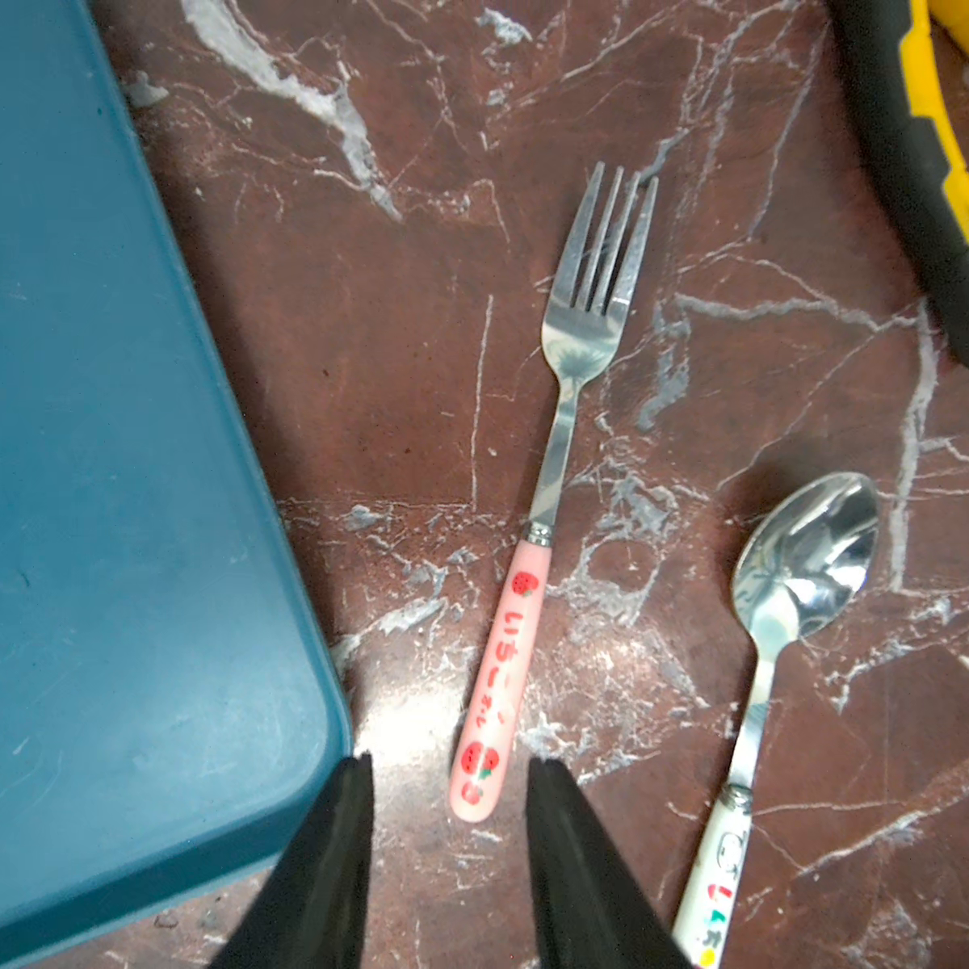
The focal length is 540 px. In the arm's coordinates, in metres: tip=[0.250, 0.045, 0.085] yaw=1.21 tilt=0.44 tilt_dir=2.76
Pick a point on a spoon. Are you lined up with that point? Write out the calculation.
Spoon: pixel (800, 570)
Spot straight below the gripper: (447, 644)
Offset right in the picture ≈ 0.101 m
Offset up in the picture ≈ 0.025 m
Picture right, in the arm's axes = (cos(yaw), sin(yaw)) = (cos(1.21), sin(1.21)) = (0.353, 0.936)
Picture up, in the arm's axes = (-sin(yaw), cos(yaw)) = (-0.936, 0.353)
Move = offset right × picture right + offset up × picture up = 0.101 × (0.353, 0.936) + 0.025 × (-0.936, 0.353) = (0.012, 0.103) m
New position = tip + move = (0.250, 0.045) + (0.012, 0.103) = (0.262, 0.148) m
Length of the move = √(0.012² + 0.103²) = 0.104 m
Lined up (within 0.02 m)? 0.104 ≥ 0.02, so no
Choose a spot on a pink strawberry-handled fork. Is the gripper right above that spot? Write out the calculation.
Pink strawberry-handled fork: pixel (596, 274)
Spot straight below the gripper: (447, 644)
Offset right in the picture ≈ 0.043 m
Offset up in the picture ≈ 0.106 m
Picture right, in the arm's axes = (cos(yaw), sin(yaw)) = (cos(1.21), sin(1.21)) = (0.353, 0.936)
Picture up, in the arm's axes = (-sin(yaw), cos(yaw)) = (-0.936, 0.353)
Move = offset right × picture right + offset up × picture up = 0.043 × (0.353, 0.936) + 0.106 × (-0.936, 0.353) = (-0.084, 0.078) m
New position = tip + move = (0.250, 0.045) + (-0.084, 0.078) = (0.166, 0.123) m
Length of the move = √((-0.084)² + 0.078²) = 0.115 m
Lined up (within 0.02 m)? 0.115 ≥ 0.02, so no
